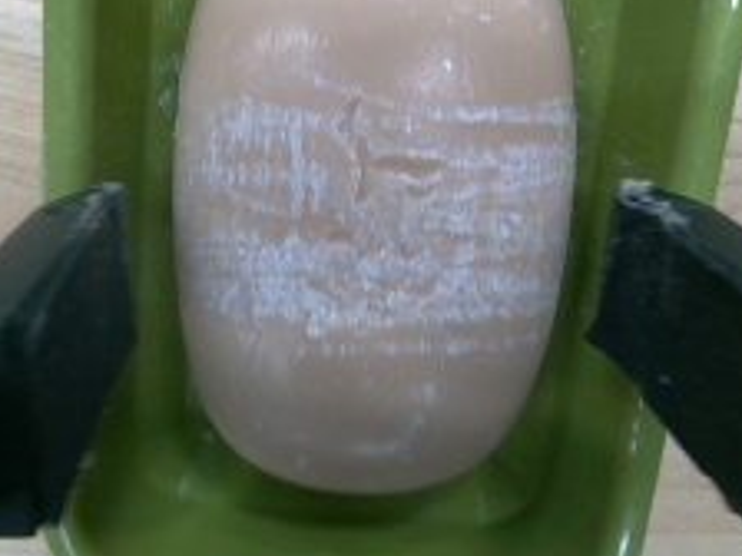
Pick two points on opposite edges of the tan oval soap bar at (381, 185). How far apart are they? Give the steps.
Real size ≈ 4.5 cm
Edge pixels: (178, 177), (568, 193)
Size in pixels = √((568 - 178)² + (193 - 177)²) = 390 px
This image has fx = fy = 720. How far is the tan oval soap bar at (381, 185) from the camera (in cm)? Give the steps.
Depth = focal length × real size / size in pixels = 720 × 4.5 / 390 = 8.3 cm
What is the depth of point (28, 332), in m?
0.07
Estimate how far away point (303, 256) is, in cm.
8.2
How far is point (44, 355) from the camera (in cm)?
6.7
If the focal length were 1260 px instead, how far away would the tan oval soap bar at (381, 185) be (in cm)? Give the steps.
Depth = focal length × real size / size in pixels = 1260 × 4.5 / 390 = 14.5 cm
